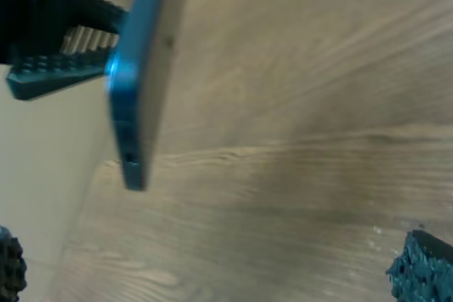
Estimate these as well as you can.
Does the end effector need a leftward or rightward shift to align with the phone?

left

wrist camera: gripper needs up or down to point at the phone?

up

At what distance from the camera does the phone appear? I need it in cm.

10.1

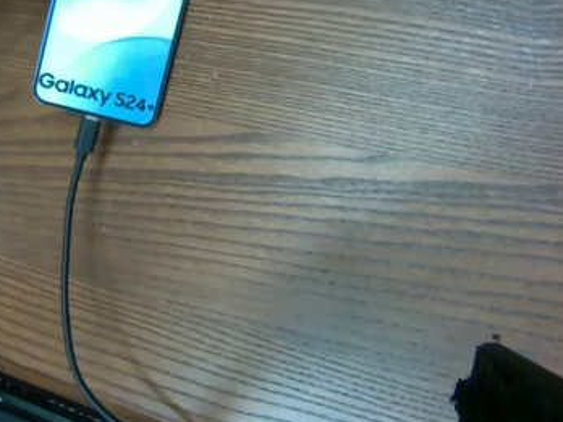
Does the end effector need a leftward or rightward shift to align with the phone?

left

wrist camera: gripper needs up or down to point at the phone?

up

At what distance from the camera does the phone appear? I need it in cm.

32.8

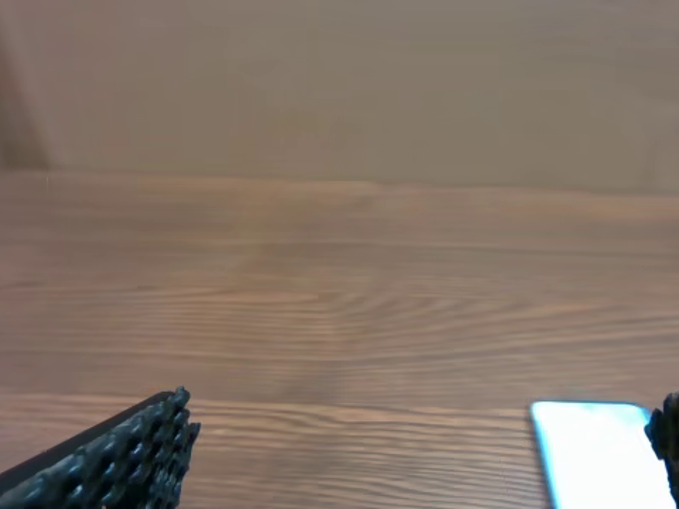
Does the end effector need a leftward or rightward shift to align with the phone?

right

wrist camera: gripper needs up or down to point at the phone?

down

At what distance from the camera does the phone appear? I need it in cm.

26.7

